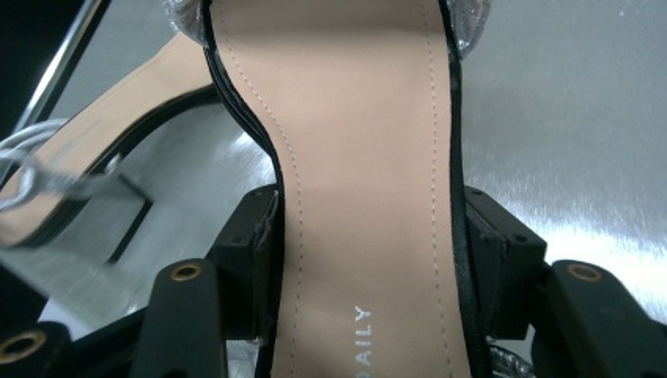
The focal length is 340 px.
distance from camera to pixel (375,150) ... 88 millimetres
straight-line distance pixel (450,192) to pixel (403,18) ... 51 millimetres
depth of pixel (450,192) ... 85 millimetres
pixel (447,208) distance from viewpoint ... 84 millimetres
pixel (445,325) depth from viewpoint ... 78 millimetres
